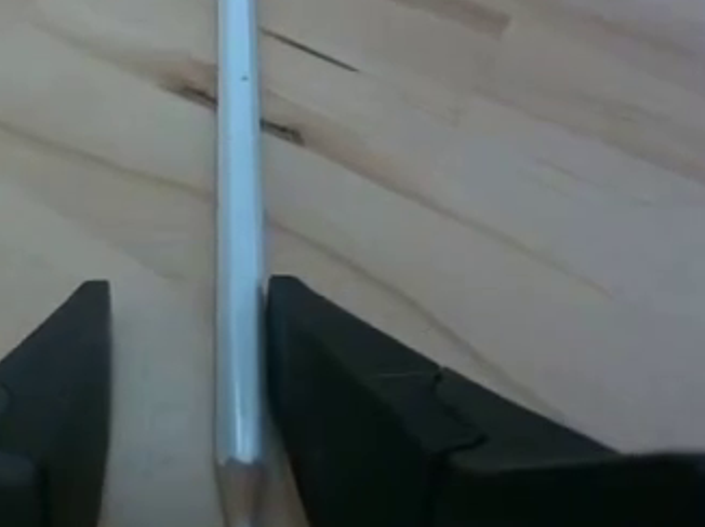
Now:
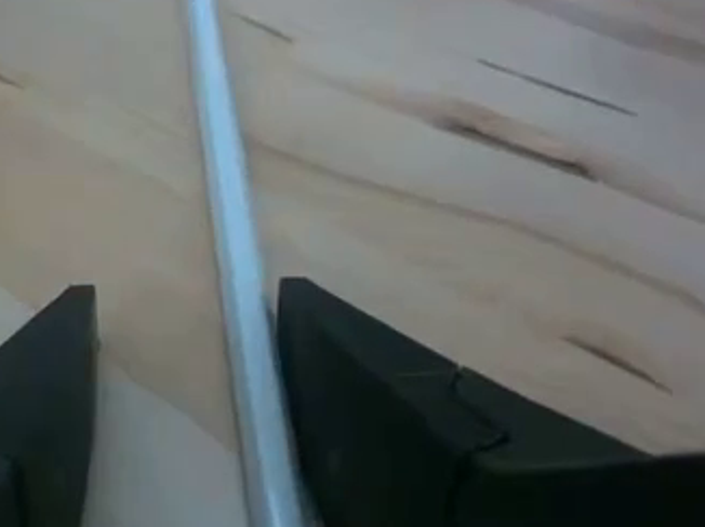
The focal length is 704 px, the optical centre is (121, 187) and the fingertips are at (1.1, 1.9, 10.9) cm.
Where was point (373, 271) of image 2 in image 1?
[71, 253]
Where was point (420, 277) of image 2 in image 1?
[115, 253]
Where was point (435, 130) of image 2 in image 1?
[163, 94]
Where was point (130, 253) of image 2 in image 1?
out of view
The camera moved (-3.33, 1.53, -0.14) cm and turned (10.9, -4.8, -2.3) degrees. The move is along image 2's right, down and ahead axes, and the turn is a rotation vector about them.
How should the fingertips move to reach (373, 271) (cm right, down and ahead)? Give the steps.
Same point in image 1: (71, 253)
Lens distortion: small
Without the rotation = (71, 253) rotated by (-10.9, 4.8, 2.3) degrees = (124, 391)
Shift in x = 124 − 373 = -249 px
Pixels from centre = 124 − 121 = 3 px
Depth = (focal length × move right − pixels from centre × move ahead) ÷ shift = (704 × (-3.33) − 3 × (-0.14)) ÷ (-249) = (-2344.32 − (-0.42)) ÷ (-249) = -2343.9 ÷ (-249) = 9.4 cm
Right of the camera = (x − centre x) × depth ÷ focal length = (373 − 121) × 9.4 ÷ 704 = 3.4 cm
Down from the camera = (y − centre y) × depth ÷ focal length = (271 − 187) × 9.4 ÷ 704 = 1.1 cm
From the fingertips = (right, down, depth) − fingertips = (3.4, 1.1, 9.4) − (1.1, 1.9, 10.9) = (2.3, -0.8, -1.5) cm
Between the fingers? maybe
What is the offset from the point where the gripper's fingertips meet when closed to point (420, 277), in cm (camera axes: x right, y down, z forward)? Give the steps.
Same point in image 1: (115, 253)
Lens distortion: small
Without the rotation = (115, 253) rotated by (-10.9, 4.8, 2.3) degrees = (170, 394)
Shift in x = 170 − 420 = -250 px
Pixels from centre = 170 − 121 = 49 px
Depth = (focal length × move right − pixels from centre × move ahead) ÷ shift = (704 × (-3.33) − 49 × (-0.14)) ÷ (-250) = (-2344.32 − (-6.86)) ÷ (-250) = -2337.46 ÷ (-250) = 9.3 cm
Right of the camera = (x − centre x) × depth ÷ focal length = (420 − 121) × 9.3 ÷ 704 = 3.9 cm
Down from the camera = (y − centre y) × depth ÷ focal length = (277 − 187) × 9.3 ÷ 704 = 1.2 cm
From the fingertips = (right, down, depth) − fingertips = (3.9, 1.2, 9.3) − (1.1, 1.9, 10.9) = (2.8, -0.7, -1.6) cm
Between the fingers? maybe
